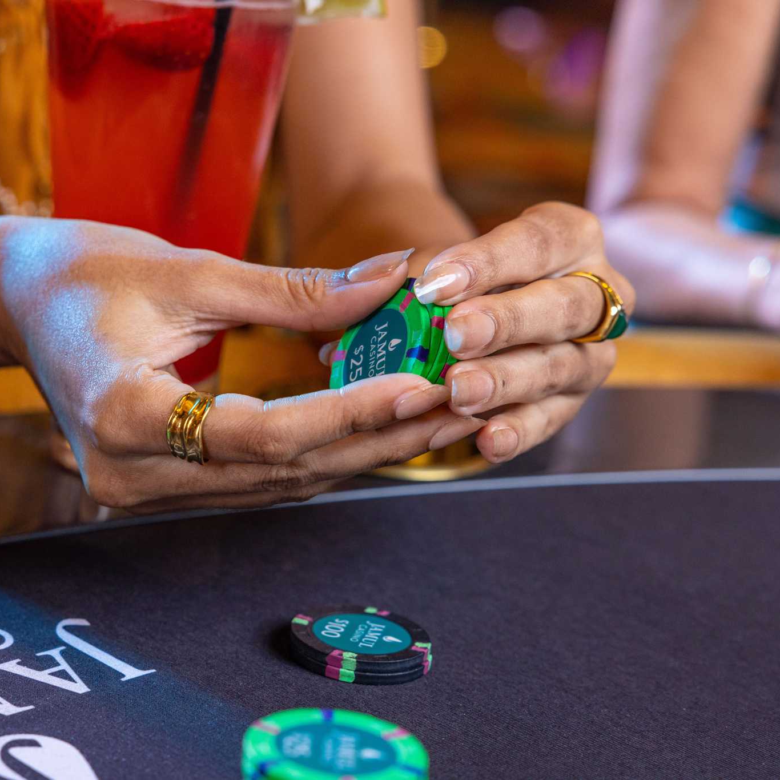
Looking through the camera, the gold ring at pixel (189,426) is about 0.48m away.
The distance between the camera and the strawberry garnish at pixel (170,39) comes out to 0.56m.
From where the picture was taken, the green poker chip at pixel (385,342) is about 0.51m away.
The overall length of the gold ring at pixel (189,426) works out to 0.02m.
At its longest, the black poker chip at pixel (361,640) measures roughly 0.04m.
